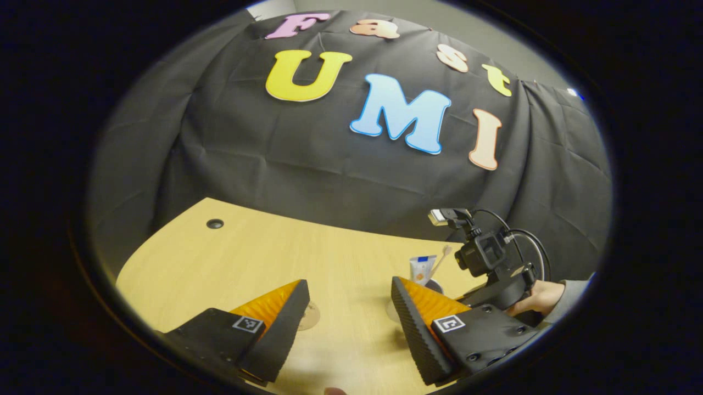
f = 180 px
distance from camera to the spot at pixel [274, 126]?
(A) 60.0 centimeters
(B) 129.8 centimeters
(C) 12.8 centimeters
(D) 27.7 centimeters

(A)

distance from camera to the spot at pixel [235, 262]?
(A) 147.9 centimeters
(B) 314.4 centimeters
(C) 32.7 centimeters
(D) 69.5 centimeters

(C)

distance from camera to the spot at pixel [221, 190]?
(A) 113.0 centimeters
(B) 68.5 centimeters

(B)

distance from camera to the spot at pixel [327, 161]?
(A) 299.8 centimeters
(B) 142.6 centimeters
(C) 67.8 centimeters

(C)

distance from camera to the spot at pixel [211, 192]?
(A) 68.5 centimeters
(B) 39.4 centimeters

(A)

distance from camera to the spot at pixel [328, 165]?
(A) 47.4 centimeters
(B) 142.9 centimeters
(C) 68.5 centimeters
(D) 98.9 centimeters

(C)

